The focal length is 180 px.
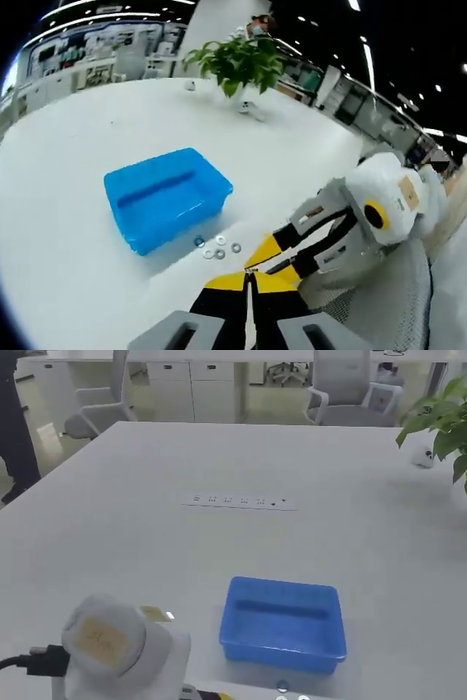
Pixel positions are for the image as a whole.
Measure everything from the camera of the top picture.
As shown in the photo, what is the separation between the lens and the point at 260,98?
1.044 metres

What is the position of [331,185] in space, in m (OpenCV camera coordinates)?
(0.094, 0.009, 0.149)

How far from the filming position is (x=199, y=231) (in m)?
0.245

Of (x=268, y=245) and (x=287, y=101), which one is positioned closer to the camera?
(x=268, y=245)

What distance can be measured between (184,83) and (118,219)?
38.84 inches

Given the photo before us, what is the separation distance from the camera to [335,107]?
15.707ft

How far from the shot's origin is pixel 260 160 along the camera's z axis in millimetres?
445

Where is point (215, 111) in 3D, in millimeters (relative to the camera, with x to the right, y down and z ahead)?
(-73, -245, 639)

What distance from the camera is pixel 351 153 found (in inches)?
31.14

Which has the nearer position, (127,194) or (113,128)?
(127,194)

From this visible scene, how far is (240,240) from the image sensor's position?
9.81 inches

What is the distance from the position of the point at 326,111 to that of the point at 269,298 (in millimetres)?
6200

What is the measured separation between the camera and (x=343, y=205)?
0.141m

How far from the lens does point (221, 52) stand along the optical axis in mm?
534

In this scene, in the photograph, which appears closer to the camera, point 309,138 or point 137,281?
point 137,281

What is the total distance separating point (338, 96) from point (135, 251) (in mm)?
6231

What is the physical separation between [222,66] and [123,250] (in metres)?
0.630

